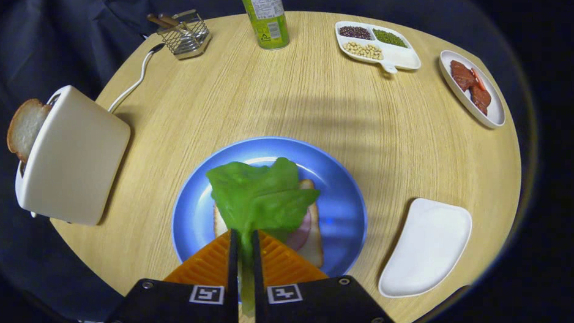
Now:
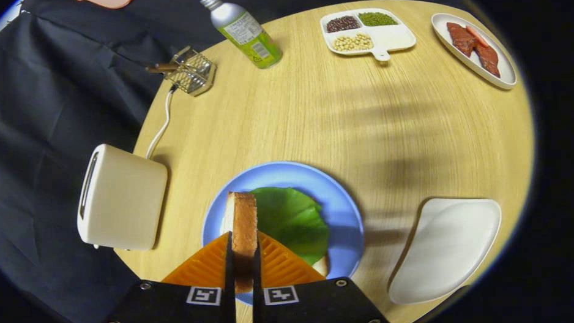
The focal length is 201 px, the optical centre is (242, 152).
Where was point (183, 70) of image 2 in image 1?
[180, 30]
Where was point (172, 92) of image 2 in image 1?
[153, 52]
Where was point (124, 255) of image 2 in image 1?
[62, 228]
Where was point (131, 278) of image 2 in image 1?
[69, 255]
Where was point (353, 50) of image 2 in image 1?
[363, 56]
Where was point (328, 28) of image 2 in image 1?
[342, 32]
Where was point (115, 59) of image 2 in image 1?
[103, 13]
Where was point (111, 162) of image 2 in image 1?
[71, 108]
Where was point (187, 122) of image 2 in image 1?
[164, 84]
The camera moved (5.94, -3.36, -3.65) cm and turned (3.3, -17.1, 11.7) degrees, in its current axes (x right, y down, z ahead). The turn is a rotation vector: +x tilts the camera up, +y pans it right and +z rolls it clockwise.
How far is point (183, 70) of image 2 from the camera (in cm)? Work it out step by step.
Match in image 1: (180, 30)
Lens distortion: too large to triangulate
Depth ≈ 40.6 cm
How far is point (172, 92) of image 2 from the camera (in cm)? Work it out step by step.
Match in image 1: (153, 52)
Lens distortion: too large to triangulate
Depth ≈ 59.5 cm
